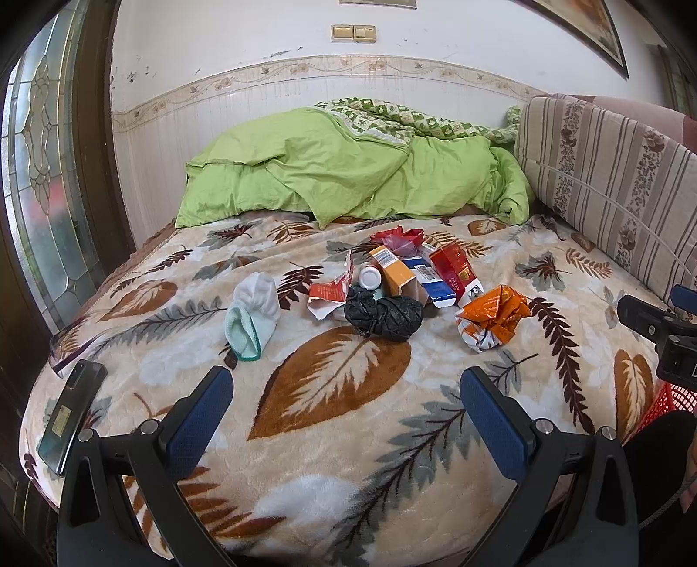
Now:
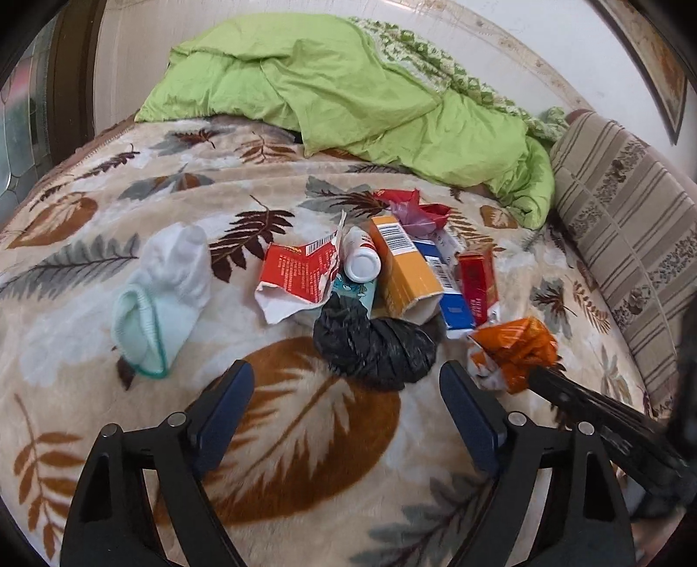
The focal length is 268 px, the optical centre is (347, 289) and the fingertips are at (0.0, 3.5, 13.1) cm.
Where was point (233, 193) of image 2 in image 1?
[277, 263]
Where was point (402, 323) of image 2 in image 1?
[397, 297]
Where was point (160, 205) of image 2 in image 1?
[229, 277]
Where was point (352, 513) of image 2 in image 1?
[386, 410]
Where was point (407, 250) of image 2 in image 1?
[392, 261]
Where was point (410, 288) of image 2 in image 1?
[395, 282]
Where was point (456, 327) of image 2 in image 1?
[439, 299]
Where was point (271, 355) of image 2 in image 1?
[323, 337]
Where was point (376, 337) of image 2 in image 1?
[381, 306]
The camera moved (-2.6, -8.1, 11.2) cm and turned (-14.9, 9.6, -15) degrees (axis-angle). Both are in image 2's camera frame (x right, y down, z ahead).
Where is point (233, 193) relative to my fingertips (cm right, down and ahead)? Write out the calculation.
Match in image 1: (277, 263)
Lens distortion: too large to triangulate
Depth by eye ≈ 28.1 cm
Right of the camera ≈ -13.4 cm
Down from the camera ≈ -11.3 cm
Offset = (right, down, depth) - fingertips = (-13.4, -11.3, 28.1) - (0.0, 3.5, 13.1) = (-13.4, -14.8, 15.0) cm
Between the fingers? no
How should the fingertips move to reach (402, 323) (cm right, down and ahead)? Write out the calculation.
Match in image 1: (397, 297)
Lens distortion: small
Without the rotation = (397, 297) rotated by (14.9, -9.6, 15) degrees = (358, 234)
Shift in y = 234 - 323 = -89 px
Pixels from centre = 234 - 289 = -55 px
Depth = (focal length * move down - pixels from centre * move ahead) / shift = (268 * (-8.1) - (-55) * 11.2) / (-89) = (-2170.8 - (-616)) / (-89) = -1554.8 / (-89) = 17.5 cm
Right of the camera = (x - centre x) * depth / focal length = (402 - 347) * 17.5 / 268 = 3.6 cm
Down from the camera = (y - centre y) * depth / focal length = (323 - 289) * 17.5 / 268 = 2.2 cm
Offset = (right, down, depth) - fingertips = (3.6, 2.2, 17.5) - (0.0, 3.5, 13.1) = (3.6, -1.3, 4.4) cm
Between the fingers? no
